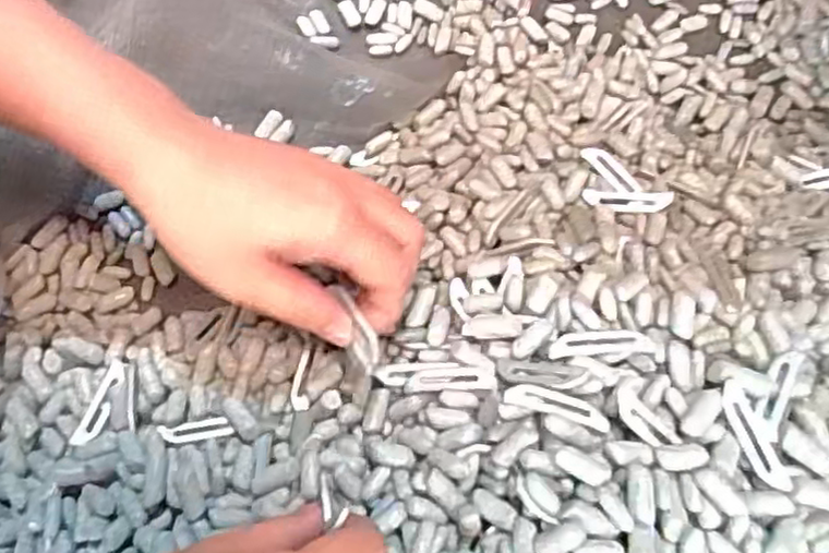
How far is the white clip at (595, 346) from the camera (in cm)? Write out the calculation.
Edges: (549, 346), (655, 346)
Real size ≈ 4.3 cm
Apparent size = 655 - 549 = 106 px
Focal length ≈ 730 px
Distance from the camera = focal length * real size / apparent size = 730 * 4.3 / 106 = 29.6 cm
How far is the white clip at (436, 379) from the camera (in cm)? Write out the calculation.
Edges: (375, 378), (495, 375)
Real size ≈ 5.2 cm
Apparent size = sqrt((495 - 375)^2 + (378 - 375)^2) = 120 px
Distance from the camera = focal length * real size / apparent size = 730 * 5.2 / 120 = 31.6 cm
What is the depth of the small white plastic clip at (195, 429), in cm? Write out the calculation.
Edges: (160, 437), (231, 425)
Real size ≈ 3.2 cm
Apparent size = sqrt((231 - 160)^2 + (437 - 425)^2) = 72 px
Distance from the camera = focal length * real size / apparent size = 730 * 3.2 / 72 = 32.4 cm
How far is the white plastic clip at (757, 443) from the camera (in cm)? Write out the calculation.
Edges: (726, 380), (781, 491)
Real size ≈ 4.6 cm
Apparent size = sqrt((781 - 726)^2 + (491 - 380)^2) = 124 px
Distance from the camera = focal length * real size / apparent size = 730 * 4.6 / 124 = 27.1 cm
